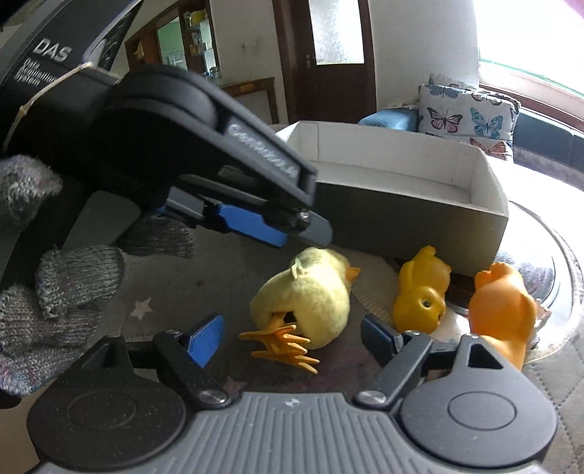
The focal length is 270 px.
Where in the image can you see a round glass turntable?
(540, 255)

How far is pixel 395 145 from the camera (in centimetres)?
34.9

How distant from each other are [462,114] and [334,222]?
1.49 metres

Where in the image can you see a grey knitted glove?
(54, 291)

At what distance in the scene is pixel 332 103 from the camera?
2.09m

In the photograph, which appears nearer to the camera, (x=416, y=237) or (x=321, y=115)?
(x=416, y=237)

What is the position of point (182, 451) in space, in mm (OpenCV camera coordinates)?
(-21, 37, 38)

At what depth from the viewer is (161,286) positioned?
0.847 feet

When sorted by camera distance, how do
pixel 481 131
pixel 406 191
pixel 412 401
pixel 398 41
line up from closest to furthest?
pixel 412 401 → pixel 406 191 → pixel 481 131 → pixel 398 41

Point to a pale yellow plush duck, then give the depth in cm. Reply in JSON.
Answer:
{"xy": [310, 295], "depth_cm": 15.9}

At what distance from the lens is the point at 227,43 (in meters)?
2.06

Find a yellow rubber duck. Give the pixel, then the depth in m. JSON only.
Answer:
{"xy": [423, 291], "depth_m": 0.179}

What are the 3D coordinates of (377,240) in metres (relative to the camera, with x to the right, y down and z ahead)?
(0.079, -0.014, 0.247)

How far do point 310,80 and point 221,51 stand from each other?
41.25 inches

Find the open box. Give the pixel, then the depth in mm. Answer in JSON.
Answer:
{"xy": [401, 211], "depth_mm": 213}

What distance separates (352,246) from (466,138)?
4.729 feet

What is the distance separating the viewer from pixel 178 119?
6.1 cm

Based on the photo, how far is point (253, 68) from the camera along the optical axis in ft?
6.91

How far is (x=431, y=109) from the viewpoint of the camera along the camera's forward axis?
4.143 feet

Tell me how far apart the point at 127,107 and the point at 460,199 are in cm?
38.3

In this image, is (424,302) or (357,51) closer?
(424,302)

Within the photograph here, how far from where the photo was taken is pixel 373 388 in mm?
61
